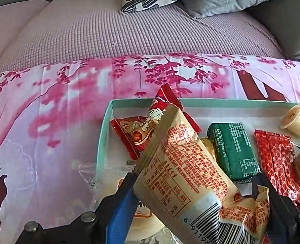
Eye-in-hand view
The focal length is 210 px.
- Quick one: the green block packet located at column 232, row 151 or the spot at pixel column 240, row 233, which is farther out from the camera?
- the green block packet located at column 232, row 151
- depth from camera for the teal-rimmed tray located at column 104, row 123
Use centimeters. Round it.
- roughly 22 centimeters
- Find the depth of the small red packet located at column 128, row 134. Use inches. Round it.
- roughly 9 inches
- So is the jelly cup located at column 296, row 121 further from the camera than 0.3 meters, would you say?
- nope
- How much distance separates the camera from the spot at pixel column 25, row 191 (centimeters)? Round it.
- roughly 20 centimeters
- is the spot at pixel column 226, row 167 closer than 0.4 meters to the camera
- yep
